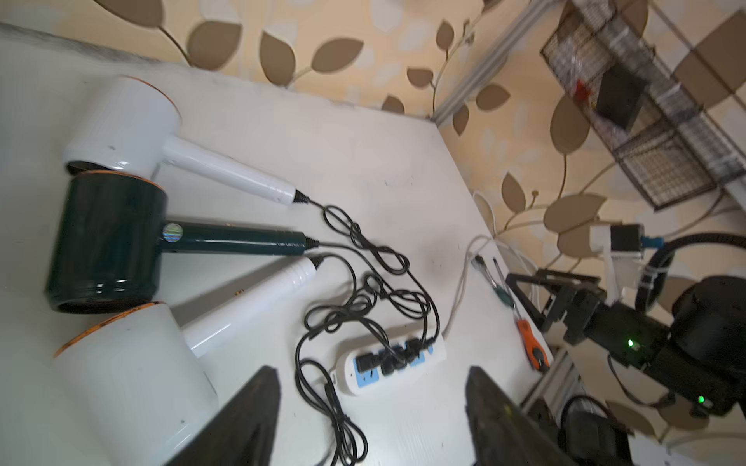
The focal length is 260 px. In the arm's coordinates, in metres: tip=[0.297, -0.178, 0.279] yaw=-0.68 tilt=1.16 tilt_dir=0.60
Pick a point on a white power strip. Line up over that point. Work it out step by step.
White power strip: at (356, 382)
Where the gripper would land: (239, 410)
Gap right in the image ≈ 0.129 m
Gap up in the image ≈ 0.028 m
Image right, in the arm's axes = (cos(yaw), sin(yaw)) = (cos(-0.68), sin(-0.68)) = (0.778, -0.629)
Image up, in the arm's axes = (-sin(yaw), cos(yaw)) = (0.629, 0.778)
Move = gap right × image right + gap up × image up = 0.129 × (0.778, -0.629) + 0.028 × (0.629, 0.778) = (0.118, -0.059) m
New position = tip + move = (0.297, -0.178) + (0.118, -0.059) = (0.415, -0.237) m
Length of the move = √(0.118² + (-0.059)²) = 0.132 m
Lined up already (within 0.02 m)? 0.132 ≥ 0.02, so no
